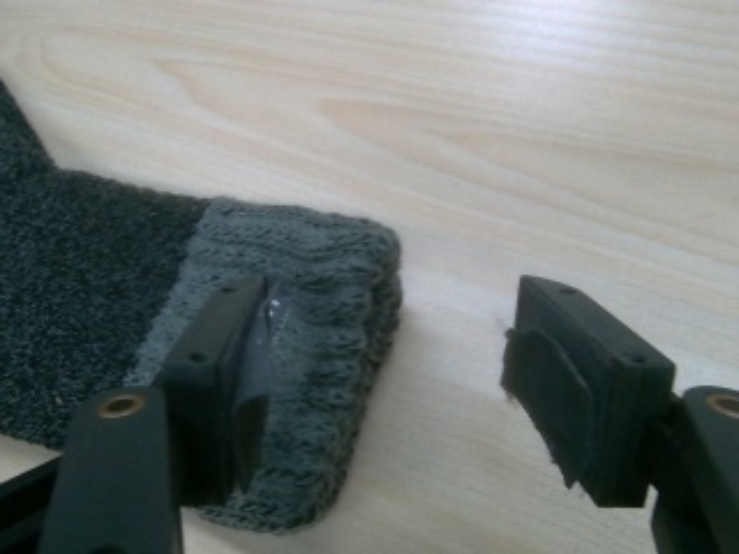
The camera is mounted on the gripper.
Q: I'd like to know which is nearer the camera: the ribbed cuff located at (319,347) or the spot at (541,125).
A: The ribbed cuff located at (319,347).
Q: Looking at this photo, would you say the spot at (719,416) is nearer to the camera than the spot at (652,169)? True or false?
A: True.
Q: Estimate the camera's range to the spot at (264,40).
A: Approximately 0.205m.
